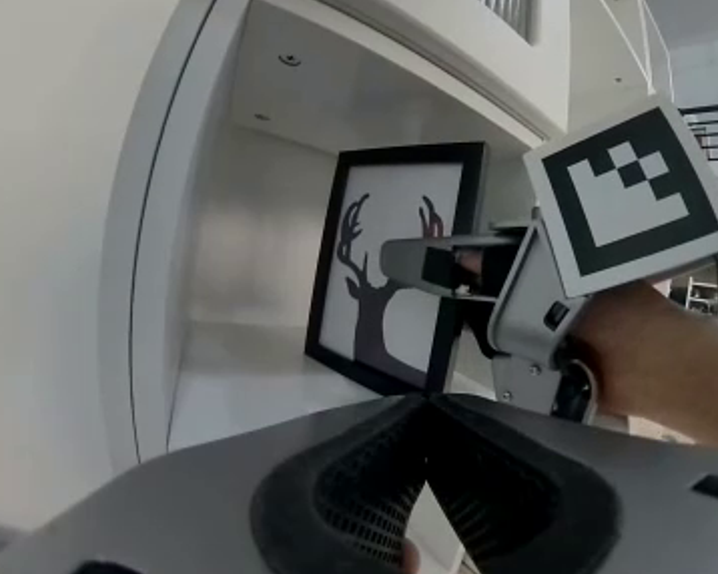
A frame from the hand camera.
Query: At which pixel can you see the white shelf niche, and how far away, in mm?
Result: <263, 336>, 353 mm
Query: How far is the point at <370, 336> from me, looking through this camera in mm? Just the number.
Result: 249
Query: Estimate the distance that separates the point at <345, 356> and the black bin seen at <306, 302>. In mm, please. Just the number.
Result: not in this picture
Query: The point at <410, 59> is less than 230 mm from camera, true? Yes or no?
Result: yes
